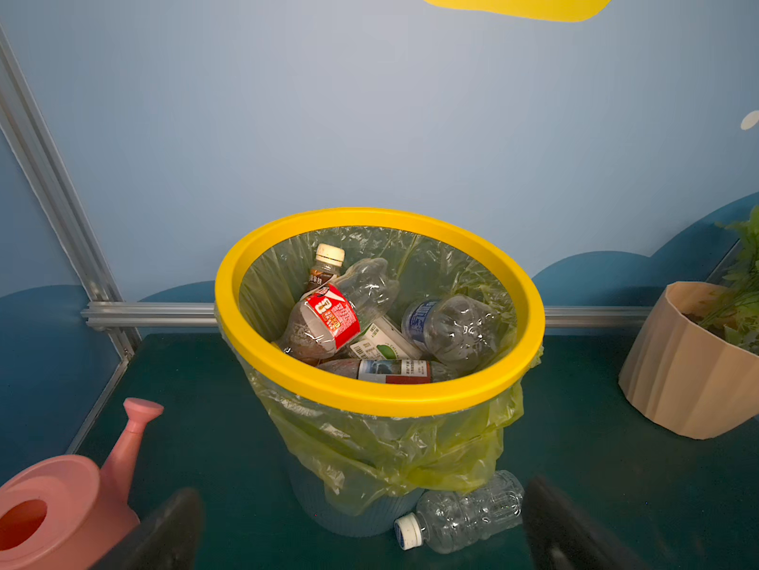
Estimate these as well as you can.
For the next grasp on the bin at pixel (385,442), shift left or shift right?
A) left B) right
B) right
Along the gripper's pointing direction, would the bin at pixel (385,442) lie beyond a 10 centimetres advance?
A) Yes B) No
B) No
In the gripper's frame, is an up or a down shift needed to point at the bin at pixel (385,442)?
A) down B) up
A) down
